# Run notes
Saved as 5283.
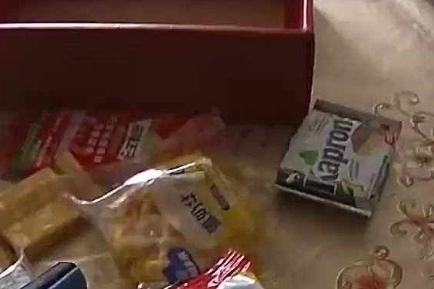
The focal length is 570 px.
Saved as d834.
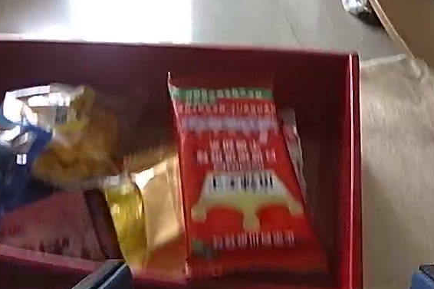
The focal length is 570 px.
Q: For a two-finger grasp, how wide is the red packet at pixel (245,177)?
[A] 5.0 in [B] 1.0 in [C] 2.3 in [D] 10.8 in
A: [C] 2.3 in
